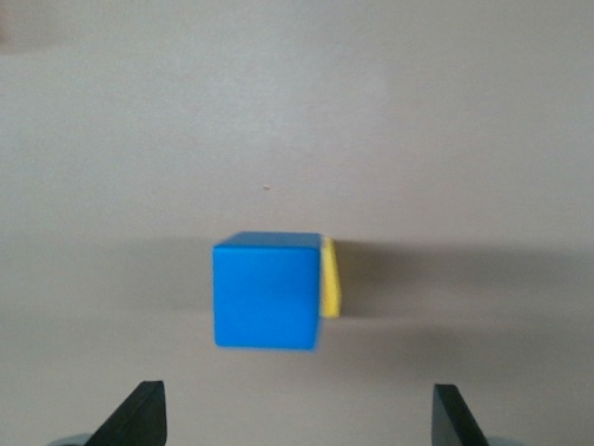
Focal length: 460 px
### Figure out the three-component gripper-frame offset to the blue cube at pixel (266,290).
1.9 cm left, then 2.8 cm up, then 4.3 cm forward

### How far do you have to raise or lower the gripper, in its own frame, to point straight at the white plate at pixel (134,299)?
not in frame

### how much up/down does the arm need to go, in the tool frame, to face the yellow cube at pixel (330,279) straight on
0.8 cm up

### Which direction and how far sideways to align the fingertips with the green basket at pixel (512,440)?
no green basket visible

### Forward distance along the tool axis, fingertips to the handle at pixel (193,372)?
not in frame

